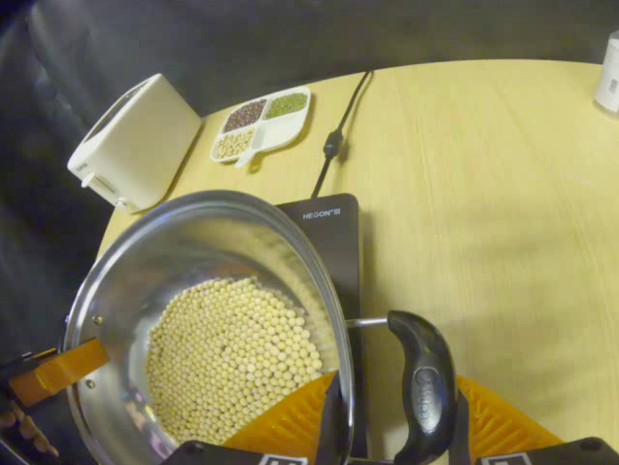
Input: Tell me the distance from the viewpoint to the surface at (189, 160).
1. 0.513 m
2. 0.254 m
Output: 1
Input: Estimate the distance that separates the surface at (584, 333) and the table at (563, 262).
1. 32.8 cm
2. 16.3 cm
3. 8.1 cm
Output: 3
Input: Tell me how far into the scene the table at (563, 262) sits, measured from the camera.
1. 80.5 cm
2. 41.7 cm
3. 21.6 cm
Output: 3
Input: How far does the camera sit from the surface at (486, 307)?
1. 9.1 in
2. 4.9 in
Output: 1
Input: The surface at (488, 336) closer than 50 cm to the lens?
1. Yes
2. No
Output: 1
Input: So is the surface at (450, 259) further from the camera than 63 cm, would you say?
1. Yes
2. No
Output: 2
